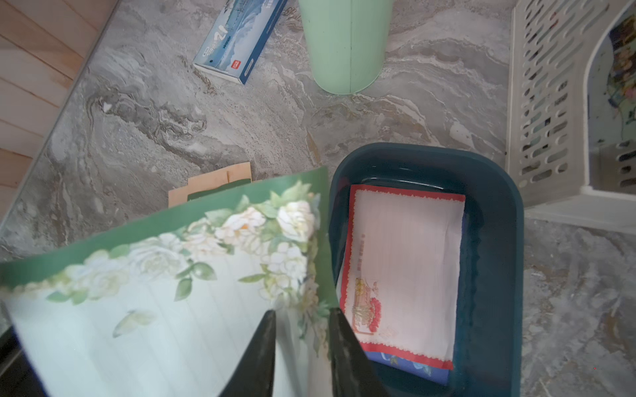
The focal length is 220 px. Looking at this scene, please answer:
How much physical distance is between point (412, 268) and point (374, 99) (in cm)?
21.4

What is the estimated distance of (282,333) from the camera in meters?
0.093

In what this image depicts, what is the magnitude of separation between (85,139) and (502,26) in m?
0.699

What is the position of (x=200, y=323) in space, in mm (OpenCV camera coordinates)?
(-46, 53, 98)

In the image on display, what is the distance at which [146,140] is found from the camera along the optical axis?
0.387 m

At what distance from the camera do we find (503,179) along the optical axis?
0.655ft

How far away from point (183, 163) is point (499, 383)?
17.34 inches

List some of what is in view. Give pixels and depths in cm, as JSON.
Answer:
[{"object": "green-bordered floral stationery sheet", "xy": [155, 309], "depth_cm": 9.7}, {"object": "red-bordered sheet", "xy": [406, 254], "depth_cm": 25.8}, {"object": "dark teal plastic storage box", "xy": [490, 274], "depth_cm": 20.7}]

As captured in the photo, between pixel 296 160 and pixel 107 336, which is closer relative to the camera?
pixel 107 336

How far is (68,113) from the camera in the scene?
0.447m

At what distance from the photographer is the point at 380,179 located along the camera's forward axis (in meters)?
0.281

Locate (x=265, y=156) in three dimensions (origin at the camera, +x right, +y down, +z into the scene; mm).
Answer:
(-59, -55, 330)

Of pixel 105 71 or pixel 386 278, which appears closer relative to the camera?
pixel 386 278

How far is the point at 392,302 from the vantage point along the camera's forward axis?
0.250 meters

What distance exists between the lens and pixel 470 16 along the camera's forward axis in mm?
308

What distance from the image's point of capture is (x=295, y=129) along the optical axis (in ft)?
1.079

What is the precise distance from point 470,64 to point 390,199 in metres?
0.204

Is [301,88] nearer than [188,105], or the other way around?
[301,88]
